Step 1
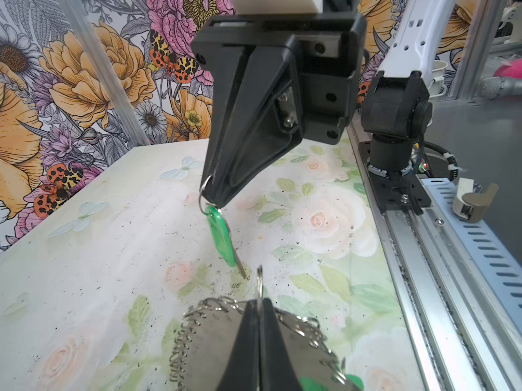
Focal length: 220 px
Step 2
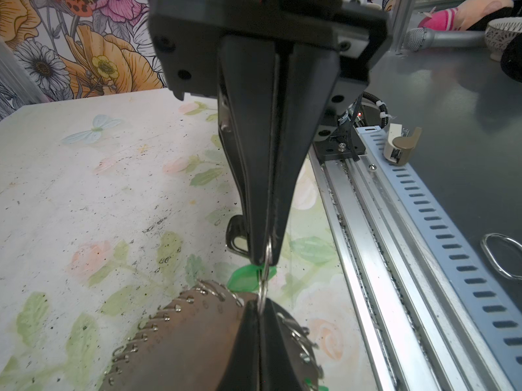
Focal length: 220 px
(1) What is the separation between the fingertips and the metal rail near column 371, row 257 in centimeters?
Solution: 17.7 centimeters.
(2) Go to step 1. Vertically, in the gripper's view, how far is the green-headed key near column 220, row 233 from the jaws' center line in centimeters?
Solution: Up 1.0 centimeters.
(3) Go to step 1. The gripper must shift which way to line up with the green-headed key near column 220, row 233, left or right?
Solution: Left.
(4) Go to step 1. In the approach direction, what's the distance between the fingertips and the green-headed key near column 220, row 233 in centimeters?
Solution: 4.0 centimeters.
